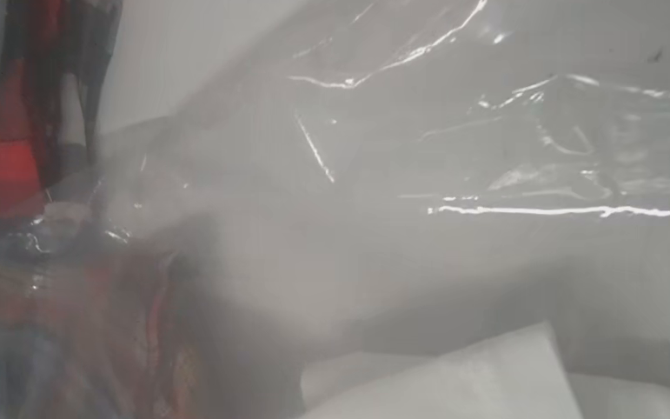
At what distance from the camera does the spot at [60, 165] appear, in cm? About 30.3 centimetres
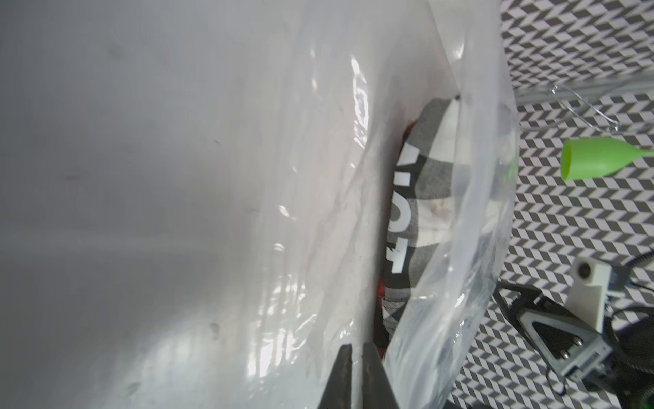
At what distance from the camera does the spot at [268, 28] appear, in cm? About 9.1 centimetres
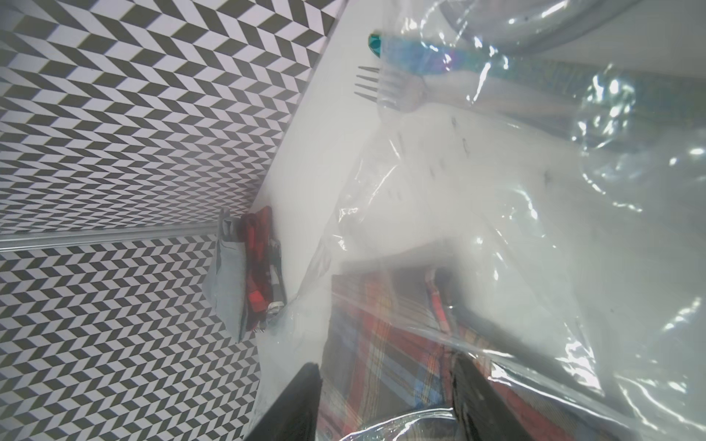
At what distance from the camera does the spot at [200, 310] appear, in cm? About 73.4 centimetres
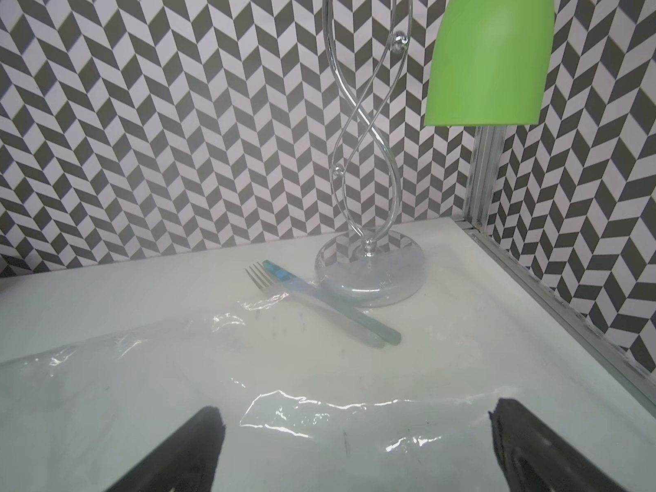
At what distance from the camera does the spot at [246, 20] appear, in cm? About 34.5 centimetres
